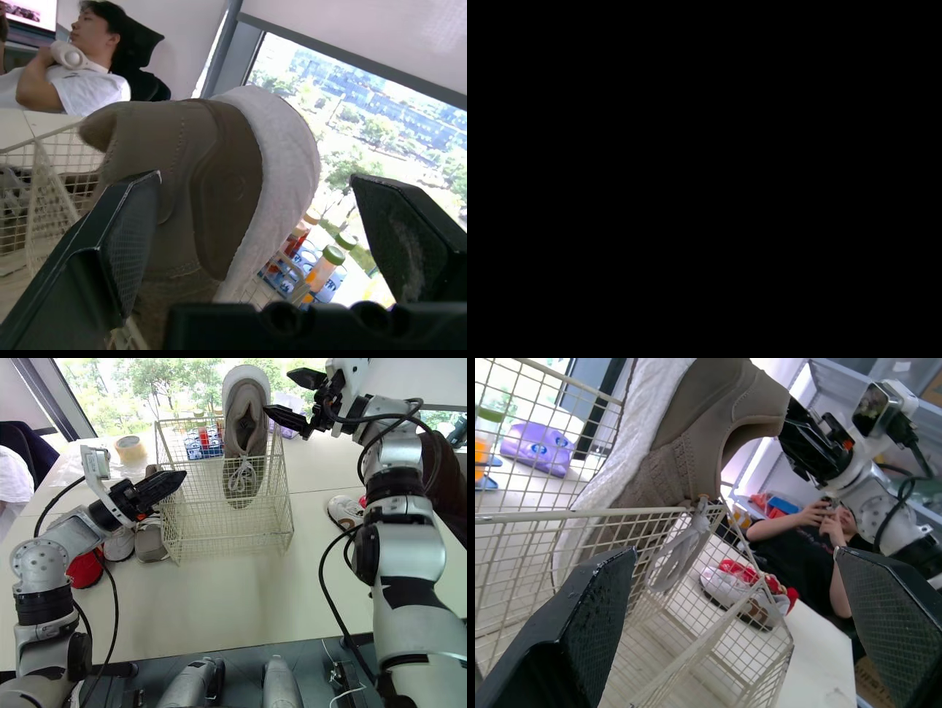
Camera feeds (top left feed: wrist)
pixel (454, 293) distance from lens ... 61 millimeters
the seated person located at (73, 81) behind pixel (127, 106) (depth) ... 747 millimeters
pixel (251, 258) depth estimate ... 119 millimeters
